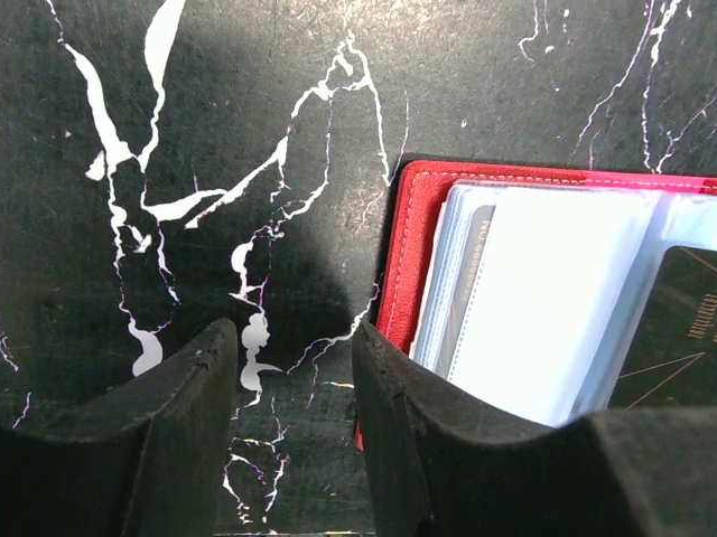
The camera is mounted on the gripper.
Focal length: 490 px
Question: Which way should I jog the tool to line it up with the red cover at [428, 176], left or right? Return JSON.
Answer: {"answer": "right"}

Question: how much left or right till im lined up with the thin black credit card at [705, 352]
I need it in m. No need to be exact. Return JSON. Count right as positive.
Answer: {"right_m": 0.12}

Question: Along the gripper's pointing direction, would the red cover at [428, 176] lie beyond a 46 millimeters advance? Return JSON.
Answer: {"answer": false}

